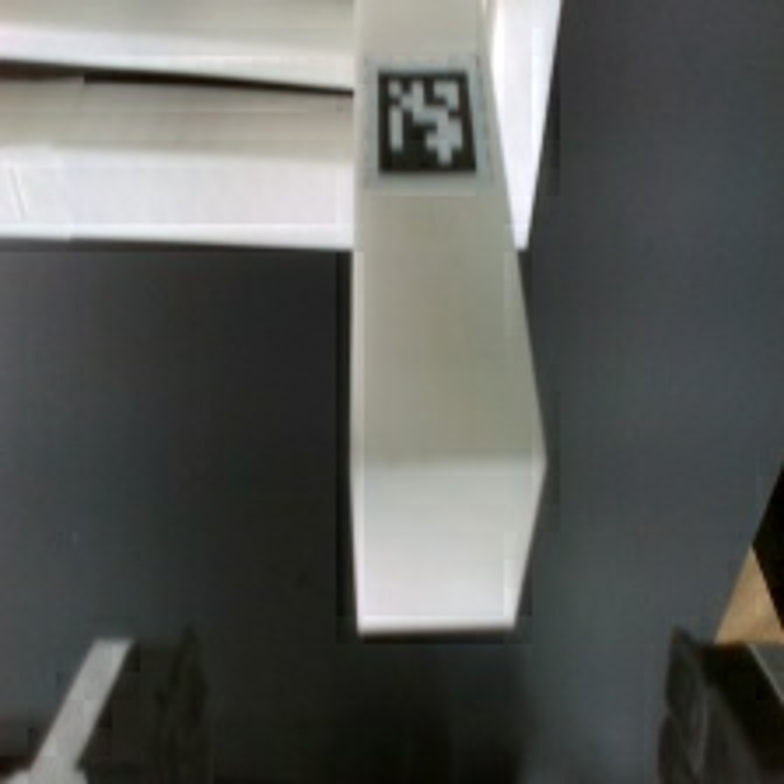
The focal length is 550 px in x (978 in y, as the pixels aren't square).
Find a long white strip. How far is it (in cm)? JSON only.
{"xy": [446, 453], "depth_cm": 8.9}
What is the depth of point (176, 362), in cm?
26.8
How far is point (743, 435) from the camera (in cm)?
29.9
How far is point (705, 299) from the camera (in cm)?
26.4
